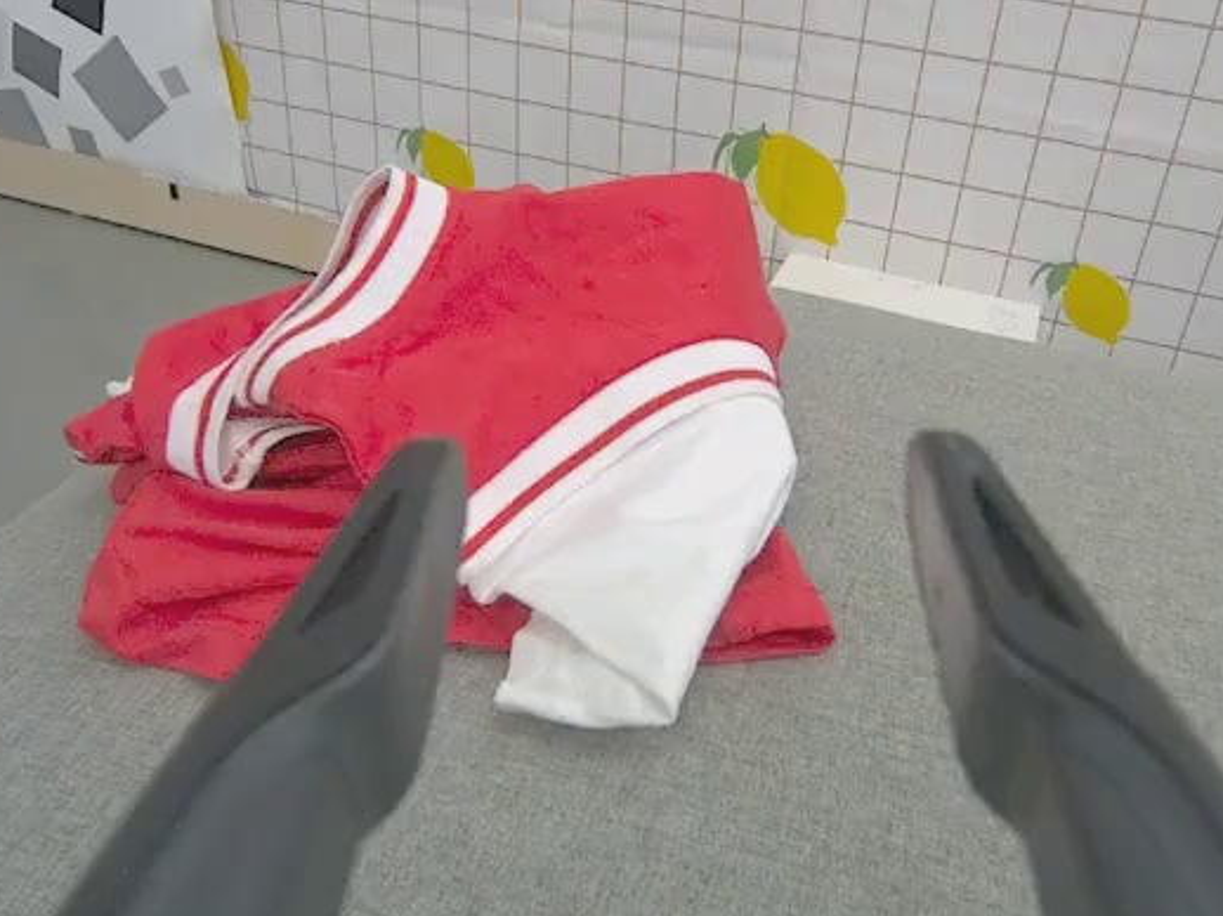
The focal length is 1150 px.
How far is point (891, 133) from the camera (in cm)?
93.9
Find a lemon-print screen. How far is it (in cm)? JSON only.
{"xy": [1139, 55], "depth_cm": 84.5}
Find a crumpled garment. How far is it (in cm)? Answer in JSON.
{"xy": [572, 319], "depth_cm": 32.7}
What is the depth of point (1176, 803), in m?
0.071
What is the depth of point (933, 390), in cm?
41.9
